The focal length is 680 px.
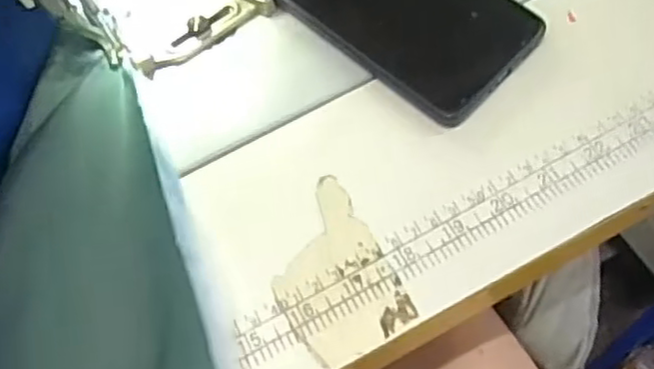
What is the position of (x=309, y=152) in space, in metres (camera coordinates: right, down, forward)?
(-0.008, -0.016, 0.336)

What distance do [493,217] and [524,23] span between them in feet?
0.34

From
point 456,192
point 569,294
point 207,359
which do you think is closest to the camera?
point 207,359

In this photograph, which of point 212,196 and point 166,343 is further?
point 212,196

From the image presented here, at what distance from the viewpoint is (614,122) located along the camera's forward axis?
1.051 ft

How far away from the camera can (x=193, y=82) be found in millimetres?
361

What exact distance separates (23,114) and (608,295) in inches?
31.63

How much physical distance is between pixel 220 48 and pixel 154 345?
0.16 metres

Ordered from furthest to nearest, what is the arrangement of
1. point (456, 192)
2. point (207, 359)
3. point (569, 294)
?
1. point (569, 294)
2. point (456, 192)
3. point (207, 359)

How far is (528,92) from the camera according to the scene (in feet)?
1.10

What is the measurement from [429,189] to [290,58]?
10.8 cm

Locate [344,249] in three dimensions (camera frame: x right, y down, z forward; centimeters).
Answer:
(0.9, 3.0, 31.1)

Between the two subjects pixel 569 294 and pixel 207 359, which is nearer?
pixel 207 359

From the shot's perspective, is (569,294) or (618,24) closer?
(618,24)

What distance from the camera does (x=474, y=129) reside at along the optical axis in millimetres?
329

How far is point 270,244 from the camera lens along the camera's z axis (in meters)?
0.32

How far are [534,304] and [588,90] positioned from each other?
0.20 meters

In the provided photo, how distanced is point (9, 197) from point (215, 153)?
9.5cm

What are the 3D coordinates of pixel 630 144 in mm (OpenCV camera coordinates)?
(142, -19, 315)

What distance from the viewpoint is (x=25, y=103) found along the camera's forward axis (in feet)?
1.10

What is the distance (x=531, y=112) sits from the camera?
331 mm

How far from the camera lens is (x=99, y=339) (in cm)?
29.4

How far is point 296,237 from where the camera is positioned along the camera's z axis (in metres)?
0.32
